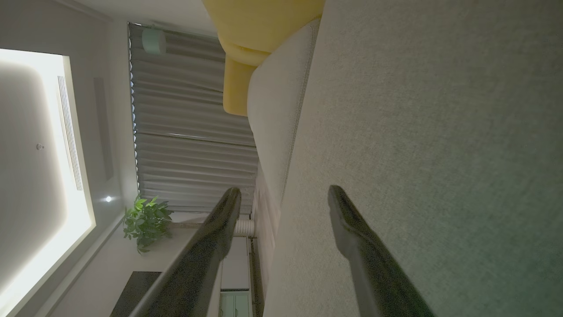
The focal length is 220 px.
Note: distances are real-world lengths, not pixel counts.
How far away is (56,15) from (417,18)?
133.93 inches

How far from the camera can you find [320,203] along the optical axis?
0.245 metres

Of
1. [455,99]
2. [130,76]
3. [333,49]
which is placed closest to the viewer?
[455,99]

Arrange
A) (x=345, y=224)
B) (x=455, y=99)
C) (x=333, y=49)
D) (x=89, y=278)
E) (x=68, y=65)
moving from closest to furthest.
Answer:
(x=345, y=224)
(x=455, y=99)
(x=333, y=49)
(x=68, y=65)
(x=89, y=278)

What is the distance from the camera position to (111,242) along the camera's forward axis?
10.301ft

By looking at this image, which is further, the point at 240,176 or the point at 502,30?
the point at 240,176

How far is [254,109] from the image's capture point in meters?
1.431

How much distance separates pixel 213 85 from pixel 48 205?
8.458 ft

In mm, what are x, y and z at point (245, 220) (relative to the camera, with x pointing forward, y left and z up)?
(3662, 612, -752)

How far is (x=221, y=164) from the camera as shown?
3.901 m

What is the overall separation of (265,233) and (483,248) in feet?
8.728

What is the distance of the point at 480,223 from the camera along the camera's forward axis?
0.320 ft

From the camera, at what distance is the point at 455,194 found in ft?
0.357

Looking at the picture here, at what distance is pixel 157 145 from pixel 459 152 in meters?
4.139

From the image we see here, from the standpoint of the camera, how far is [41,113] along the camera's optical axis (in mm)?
2143

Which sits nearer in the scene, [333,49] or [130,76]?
[333,49]

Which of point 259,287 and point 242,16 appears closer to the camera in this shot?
point 242,16

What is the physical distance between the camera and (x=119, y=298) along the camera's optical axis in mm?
2353

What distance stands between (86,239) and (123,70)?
246.2 centimetres

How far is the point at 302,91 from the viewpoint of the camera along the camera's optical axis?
21.30 inches

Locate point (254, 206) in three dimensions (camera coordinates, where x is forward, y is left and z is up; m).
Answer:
(4.025, 0.518, -0.565)

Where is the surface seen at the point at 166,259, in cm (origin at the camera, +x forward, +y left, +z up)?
(301.6, 162.7, -117.6)

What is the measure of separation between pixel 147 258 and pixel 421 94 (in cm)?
368.3
